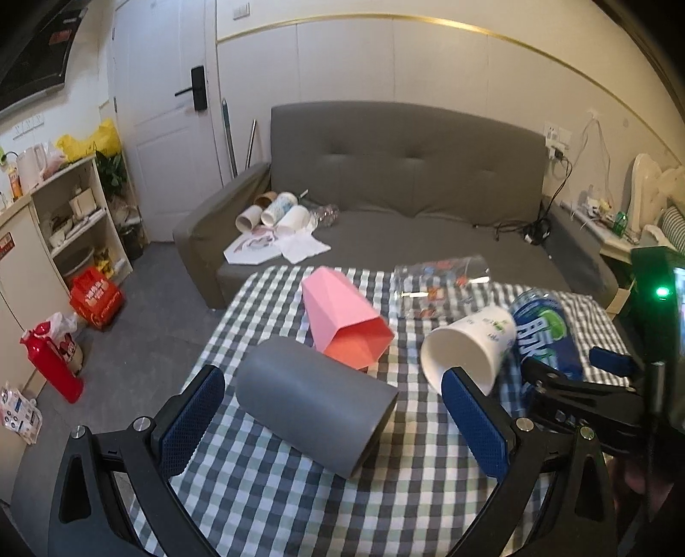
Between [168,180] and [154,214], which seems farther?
[154,214]

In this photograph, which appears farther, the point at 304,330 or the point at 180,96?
the point at 180,96

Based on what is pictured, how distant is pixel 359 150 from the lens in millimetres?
915

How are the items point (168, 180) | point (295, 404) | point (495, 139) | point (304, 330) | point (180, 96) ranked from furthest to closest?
1. point (168, 180)
2. point (180, 96)
3. point (495, 139)
4. point (304, 330)
5. point (295, 404)

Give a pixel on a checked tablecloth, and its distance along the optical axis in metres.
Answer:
(273, 493), 0.150 metres

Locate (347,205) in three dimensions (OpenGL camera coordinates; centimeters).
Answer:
(5.9, 35.7, -102.3)

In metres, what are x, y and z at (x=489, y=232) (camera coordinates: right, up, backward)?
(0.607, 0.235, -0.872)

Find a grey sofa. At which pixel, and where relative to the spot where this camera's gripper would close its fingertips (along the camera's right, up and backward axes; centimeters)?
(406, 180), offset (28.6, 47.5, -79.8)

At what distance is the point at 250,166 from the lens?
1.055 metres

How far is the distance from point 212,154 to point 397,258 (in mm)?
1101

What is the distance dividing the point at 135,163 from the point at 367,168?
1514 mm

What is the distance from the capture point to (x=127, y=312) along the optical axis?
107.6 cm

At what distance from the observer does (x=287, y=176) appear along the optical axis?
1.018 m

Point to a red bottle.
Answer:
(51, 363)

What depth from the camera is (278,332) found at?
0.276 m

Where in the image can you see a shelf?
(76, 214)

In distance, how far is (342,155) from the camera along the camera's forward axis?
3.072 feet

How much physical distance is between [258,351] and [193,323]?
39.77 inches

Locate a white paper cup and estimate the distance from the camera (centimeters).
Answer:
(470, 343), 17.7 centimeters

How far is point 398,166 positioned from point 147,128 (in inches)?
57.34

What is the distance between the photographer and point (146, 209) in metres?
1.449

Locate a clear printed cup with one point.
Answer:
(441, 288)

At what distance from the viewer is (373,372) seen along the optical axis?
0.237 metres
